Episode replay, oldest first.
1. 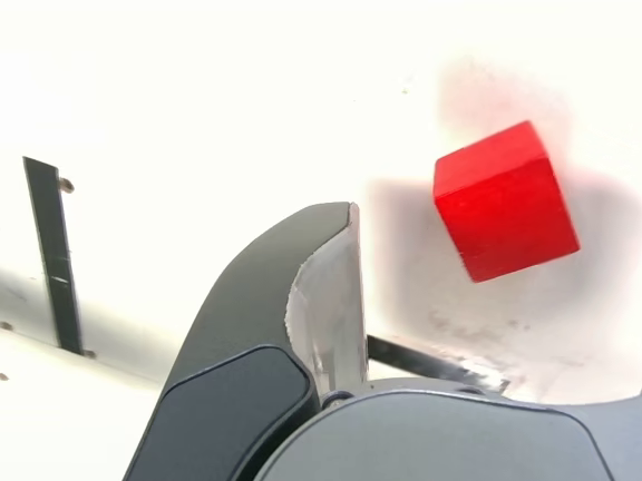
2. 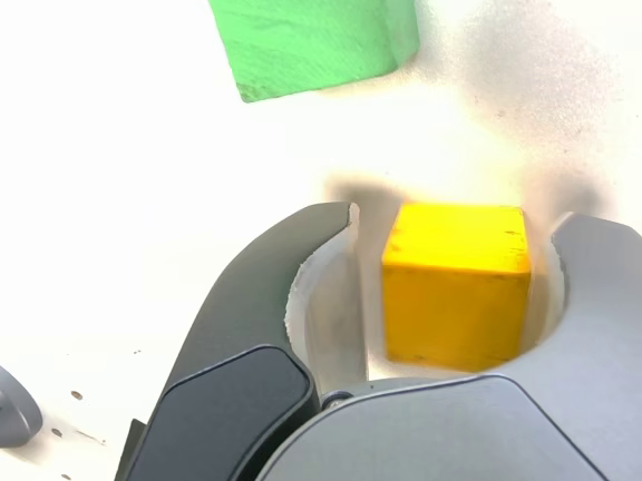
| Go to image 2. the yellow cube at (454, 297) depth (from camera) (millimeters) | 116 |
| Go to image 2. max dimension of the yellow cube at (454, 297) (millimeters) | 54 |
